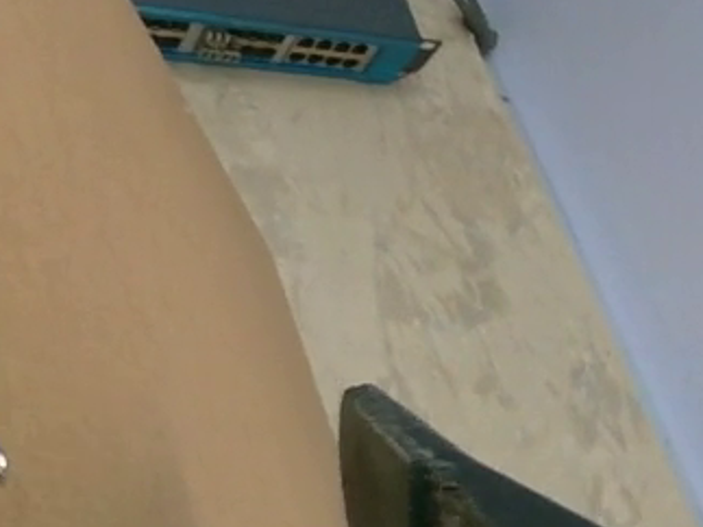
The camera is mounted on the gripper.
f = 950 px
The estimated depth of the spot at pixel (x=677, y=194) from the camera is 67.1 centimeters.
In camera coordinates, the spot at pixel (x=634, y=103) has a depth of 69.9 centimeters.
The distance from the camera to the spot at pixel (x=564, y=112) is 74.8 centimeters.
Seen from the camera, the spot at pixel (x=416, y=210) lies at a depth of 65.2 centimeters.
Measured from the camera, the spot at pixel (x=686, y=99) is 66.9 centimeters away.
